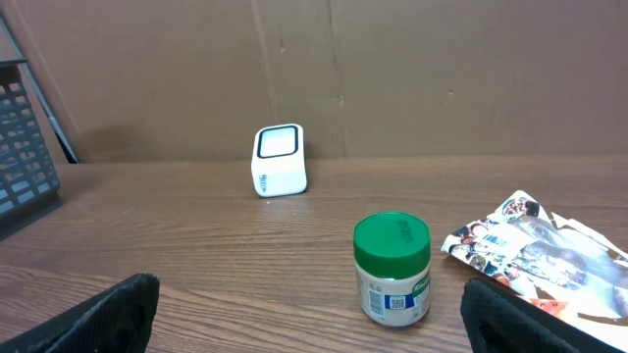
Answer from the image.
Input: Up-down offset from the TCP line to the white barcode label at (376,298), per the wrist camera in metres? Number only. Positive means up.
Output: -0.139
Input: How far does the jar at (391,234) sit from the gripper fingertips in metres? Number only.
Output: 0.192
Input: What forward distance along the gripper's pointing direction separates the fingertips from the white barcode label at (376,298) in metres? Number only.
Output: 0.133
Input: In which direction and by how much should the end effector translate sideways to align with the white barcode label at (376,298) in metres? Number only. Use signs: + is right.
Output: 0.055
